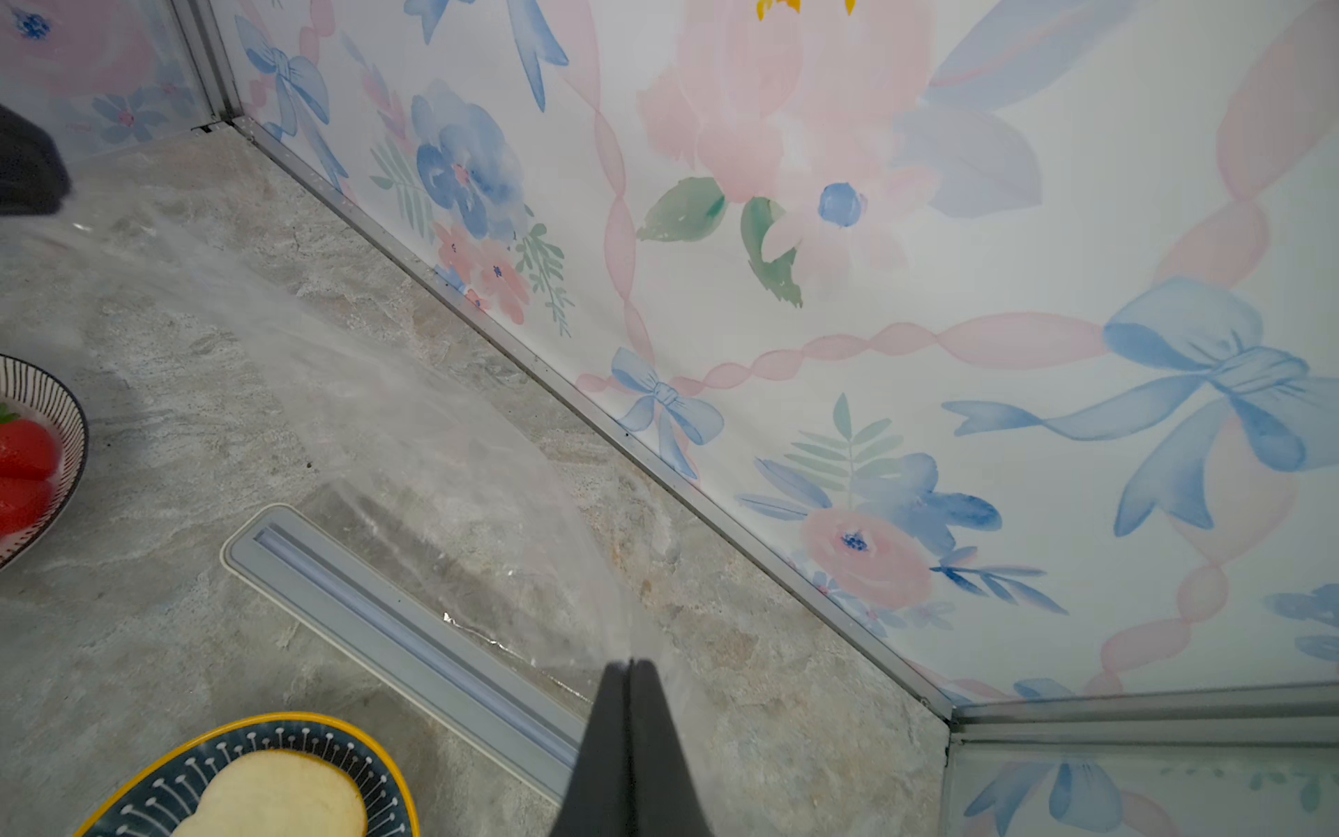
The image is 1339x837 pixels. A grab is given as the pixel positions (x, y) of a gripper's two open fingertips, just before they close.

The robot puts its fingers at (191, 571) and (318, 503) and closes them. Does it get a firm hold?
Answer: Yes

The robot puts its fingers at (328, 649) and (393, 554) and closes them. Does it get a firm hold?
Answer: No

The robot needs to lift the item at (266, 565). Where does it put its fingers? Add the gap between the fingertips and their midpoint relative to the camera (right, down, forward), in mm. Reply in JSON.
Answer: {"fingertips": [[266, 619], [338, 525]], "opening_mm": 81, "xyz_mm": [-283, 118, 394]}

